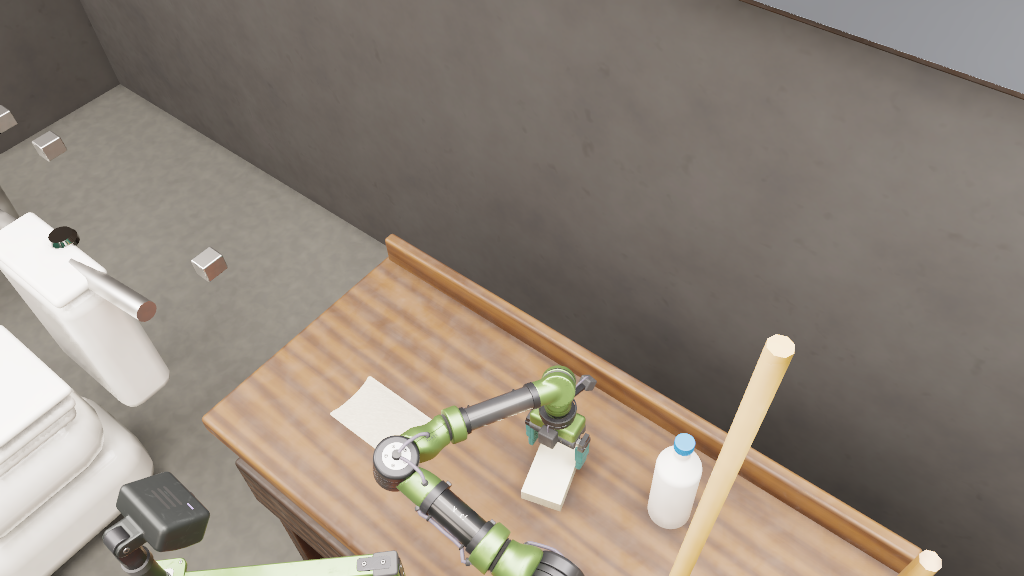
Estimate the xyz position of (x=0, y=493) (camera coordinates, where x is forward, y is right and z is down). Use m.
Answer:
(2.054, -1.257, 0.505)

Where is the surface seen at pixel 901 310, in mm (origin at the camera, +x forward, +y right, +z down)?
(1746, 814, 47)

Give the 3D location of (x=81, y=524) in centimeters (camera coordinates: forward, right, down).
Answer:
(230.7, -118.8, 65.3)

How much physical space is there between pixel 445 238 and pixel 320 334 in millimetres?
983

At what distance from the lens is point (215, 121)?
3.424 m

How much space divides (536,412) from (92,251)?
92.35 inches

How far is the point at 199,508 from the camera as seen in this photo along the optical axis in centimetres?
98.8

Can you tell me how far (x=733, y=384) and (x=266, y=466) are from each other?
1261mm

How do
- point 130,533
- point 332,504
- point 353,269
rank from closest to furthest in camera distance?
1. point 130,533
2. point 332,504
3. point 353,269

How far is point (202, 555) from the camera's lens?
2388mm

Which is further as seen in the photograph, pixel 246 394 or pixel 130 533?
pixel 246 394

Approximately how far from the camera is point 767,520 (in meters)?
1.565

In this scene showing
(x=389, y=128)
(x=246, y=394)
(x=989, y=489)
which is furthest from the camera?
(x=389, y=128)

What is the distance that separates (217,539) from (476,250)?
1165 mm

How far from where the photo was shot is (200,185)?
339.2cm

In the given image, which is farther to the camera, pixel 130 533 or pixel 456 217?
pixel 456 217

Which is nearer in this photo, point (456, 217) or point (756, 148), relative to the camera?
point (756, 148)

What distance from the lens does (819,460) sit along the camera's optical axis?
2.258 meters

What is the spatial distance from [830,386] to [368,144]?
5.236 ft

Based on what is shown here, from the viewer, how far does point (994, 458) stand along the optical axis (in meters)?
1.843

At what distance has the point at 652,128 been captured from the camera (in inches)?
73.73

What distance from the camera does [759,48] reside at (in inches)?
61.63

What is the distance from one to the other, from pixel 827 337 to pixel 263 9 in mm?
1930
